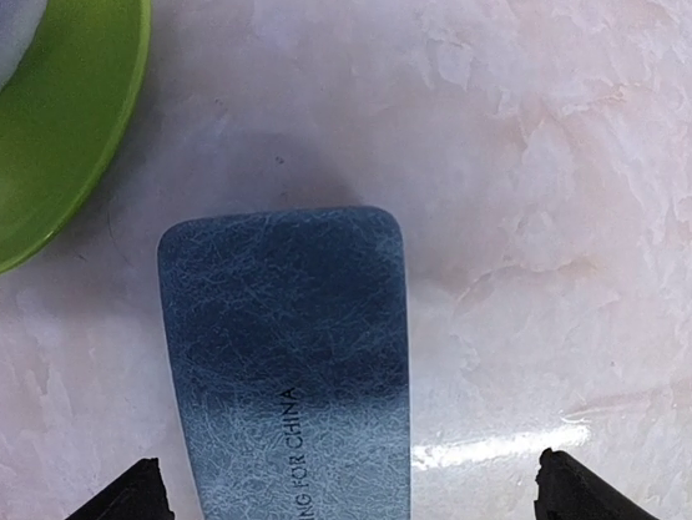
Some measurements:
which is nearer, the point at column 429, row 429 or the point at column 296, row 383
point at column 296, row 383
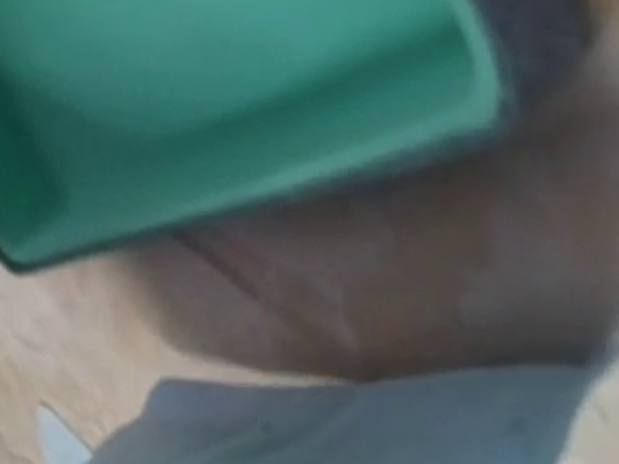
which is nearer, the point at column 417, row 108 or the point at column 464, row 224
point at column 417, row 108
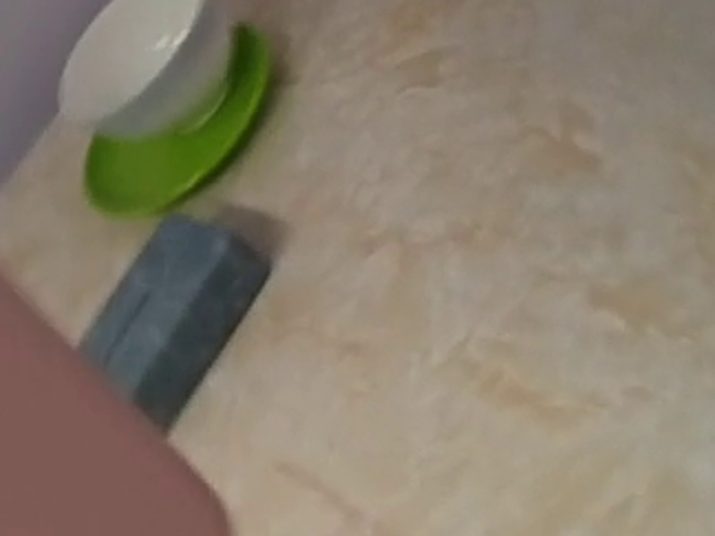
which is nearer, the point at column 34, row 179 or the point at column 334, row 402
point at column 334, row 402
